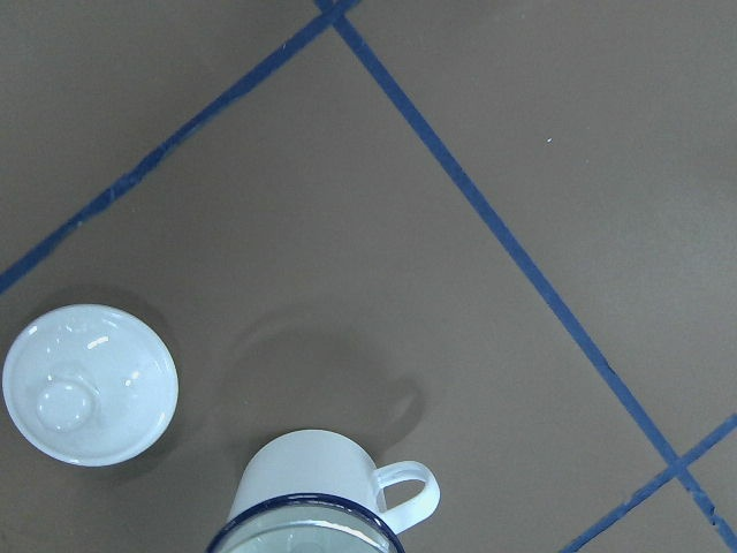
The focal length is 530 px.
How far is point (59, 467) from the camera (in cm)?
35.9
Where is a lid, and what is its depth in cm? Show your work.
Location: (303, 523)
Opposite edges: (228, 523), (385, 523)
Span in pixels = 385 - 228 = 157 px
Physical span ≈ 8.1 cm
Depth = focal length × physical span / span in pixels = 530 × 8.1 / 157 = 27.3 cm
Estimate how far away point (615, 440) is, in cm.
38.1
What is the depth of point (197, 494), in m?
0.368
